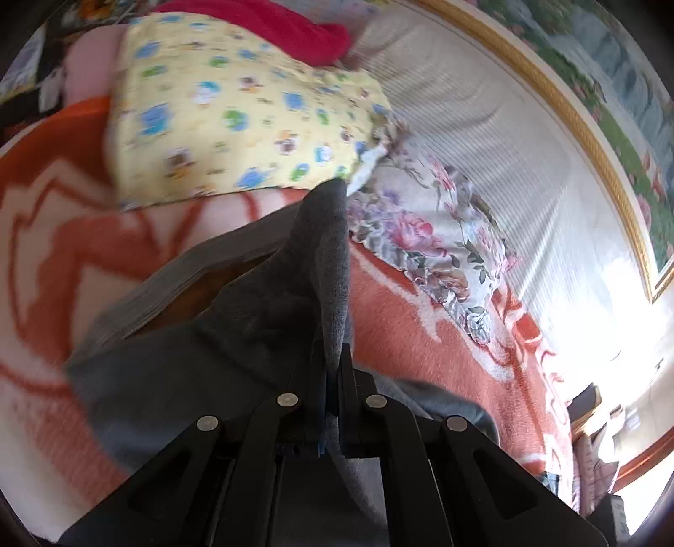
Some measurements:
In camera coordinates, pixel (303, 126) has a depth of 29.0 cm.
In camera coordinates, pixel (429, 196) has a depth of 42.4 cm.
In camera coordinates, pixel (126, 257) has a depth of 18.9 cm.
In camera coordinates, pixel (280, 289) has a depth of 14.6 cm.
